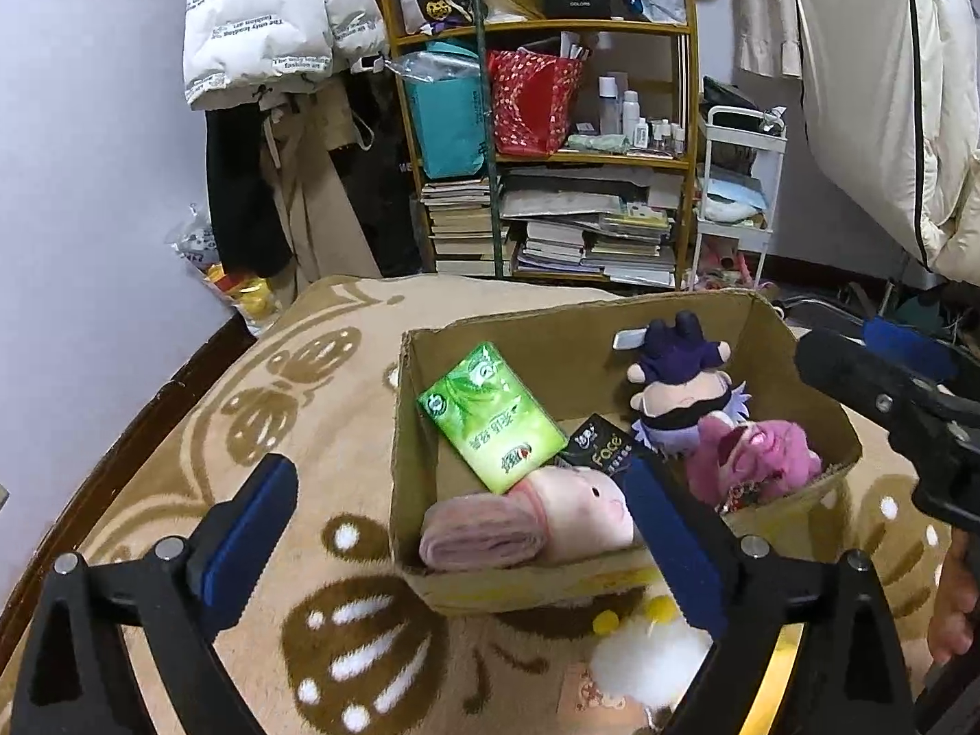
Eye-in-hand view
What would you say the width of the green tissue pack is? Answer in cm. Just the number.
7.2
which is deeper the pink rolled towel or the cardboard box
cardboard box
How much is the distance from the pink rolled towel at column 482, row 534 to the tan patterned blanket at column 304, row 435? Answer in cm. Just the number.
24.5
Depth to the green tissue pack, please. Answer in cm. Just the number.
22.8
